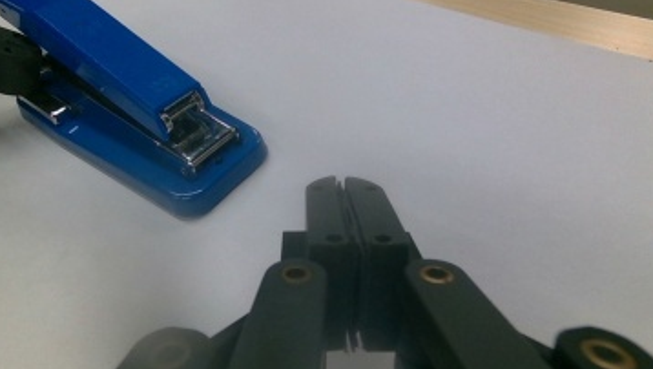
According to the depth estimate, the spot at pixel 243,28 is 250 mm from the camera.
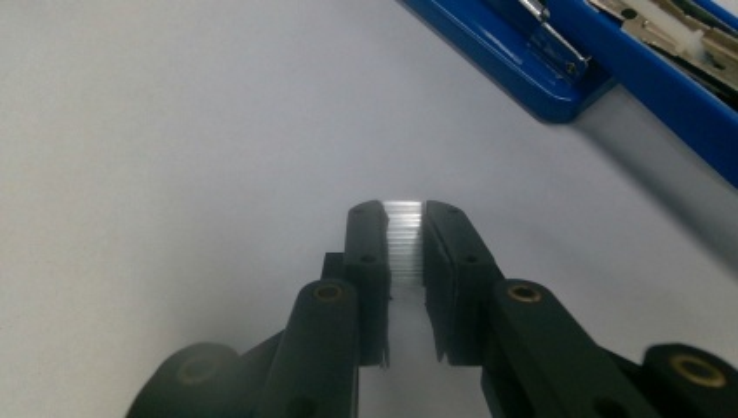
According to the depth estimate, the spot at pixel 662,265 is 115 mm from the camera.
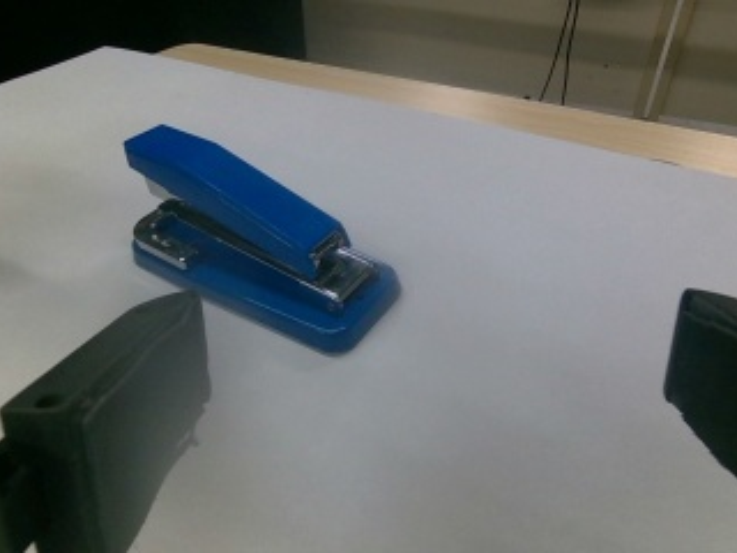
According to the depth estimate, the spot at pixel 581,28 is 1219 mm from the camera.
